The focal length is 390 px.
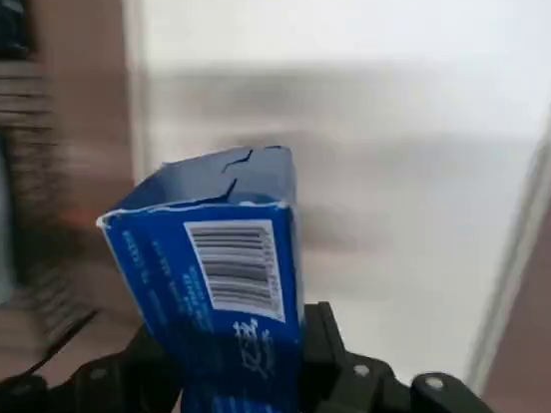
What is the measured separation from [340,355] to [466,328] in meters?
0.220

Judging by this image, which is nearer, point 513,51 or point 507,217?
point 513,51

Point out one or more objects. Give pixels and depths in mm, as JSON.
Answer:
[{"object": "Oreo cookies", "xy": [226, 293], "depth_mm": 100}]

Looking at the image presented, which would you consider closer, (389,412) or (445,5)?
(389,412)

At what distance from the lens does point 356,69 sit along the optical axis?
0.237 meters

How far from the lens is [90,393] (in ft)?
0.299

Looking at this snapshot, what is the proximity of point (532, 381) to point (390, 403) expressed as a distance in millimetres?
270

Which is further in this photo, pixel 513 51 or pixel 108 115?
pixel 108 115

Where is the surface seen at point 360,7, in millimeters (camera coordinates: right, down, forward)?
(50, -117, 224)

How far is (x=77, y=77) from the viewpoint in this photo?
279 mm

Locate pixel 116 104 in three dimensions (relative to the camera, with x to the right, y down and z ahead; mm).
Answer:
(-118, -76, 280)

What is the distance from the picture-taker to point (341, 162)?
260 mm

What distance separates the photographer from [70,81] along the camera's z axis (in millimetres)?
281

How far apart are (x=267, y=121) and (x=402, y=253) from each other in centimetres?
13.3

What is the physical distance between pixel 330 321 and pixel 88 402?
0.073 m

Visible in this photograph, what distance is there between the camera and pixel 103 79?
0.903 feet

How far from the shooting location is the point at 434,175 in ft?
0.824

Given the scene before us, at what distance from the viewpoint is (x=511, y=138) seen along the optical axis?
9.20 inches
